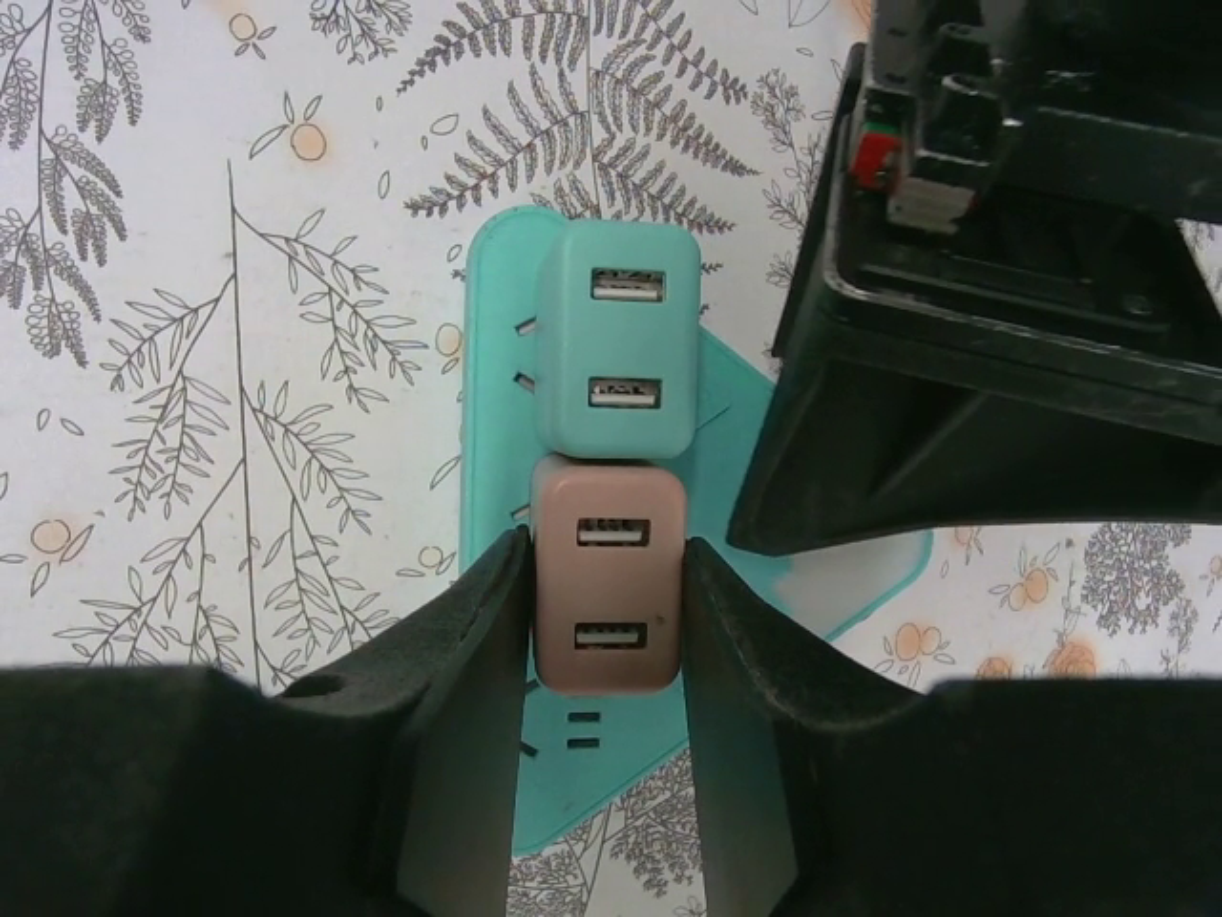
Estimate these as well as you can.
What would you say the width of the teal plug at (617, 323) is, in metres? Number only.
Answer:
0.029
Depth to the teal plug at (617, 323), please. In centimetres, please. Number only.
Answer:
13.0
